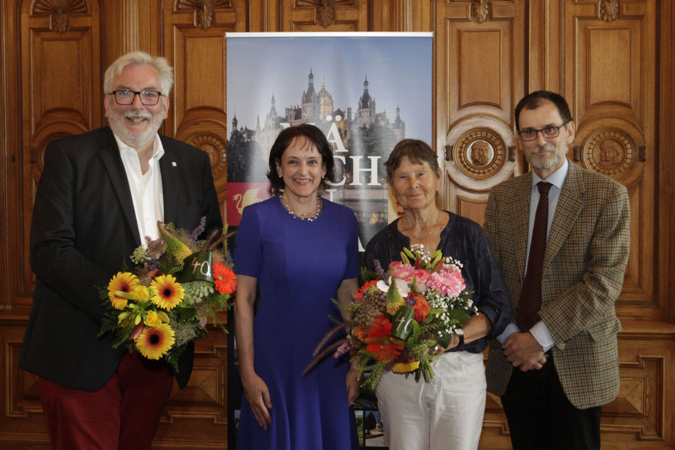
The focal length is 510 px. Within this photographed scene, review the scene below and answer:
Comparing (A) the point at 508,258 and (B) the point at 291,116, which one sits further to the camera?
(B) the point at 291,116

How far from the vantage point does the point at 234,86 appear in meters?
3.33

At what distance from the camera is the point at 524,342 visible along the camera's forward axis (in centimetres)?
226

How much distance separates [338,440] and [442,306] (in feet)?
2.86

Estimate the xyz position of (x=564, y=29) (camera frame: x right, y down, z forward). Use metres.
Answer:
(1.75, -1.50, 3.92)

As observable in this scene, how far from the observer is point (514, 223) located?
8.09 ft

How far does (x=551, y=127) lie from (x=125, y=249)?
1986 millimetres

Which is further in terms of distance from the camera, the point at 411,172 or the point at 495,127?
the point at 495,127

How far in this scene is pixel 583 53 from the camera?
155 inches

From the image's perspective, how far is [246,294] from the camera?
7.68 ft

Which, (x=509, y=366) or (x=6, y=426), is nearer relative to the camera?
(x=509, y=366)

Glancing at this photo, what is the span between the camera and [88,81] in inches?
163

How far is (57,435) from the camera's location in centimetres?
213

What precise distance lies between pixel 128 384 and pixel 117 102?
1266 mm

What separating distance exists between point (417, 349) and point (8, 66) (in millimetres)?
4224

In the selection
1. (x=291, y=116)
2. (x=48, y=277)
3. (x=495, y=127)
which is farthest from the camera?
(x=495, y=127)

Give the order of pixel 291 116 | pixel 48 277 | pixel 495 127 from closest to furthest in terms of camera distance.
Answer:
pixel 48 277, pixel 291 116, pixel 495 127

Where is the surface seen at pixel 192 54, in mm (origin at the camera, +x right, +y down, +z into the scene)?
(-1160, -1368, 4078)

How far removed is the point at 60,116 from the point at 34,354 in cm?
266

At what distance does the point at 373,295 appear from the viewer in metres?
1.82

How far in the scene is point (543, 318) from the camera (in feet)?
7.31

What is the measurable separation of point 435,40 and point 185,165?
2405mm

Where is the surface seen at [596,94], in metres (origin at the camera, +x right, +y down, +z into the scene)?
(2.00, -1.01, 3.93)
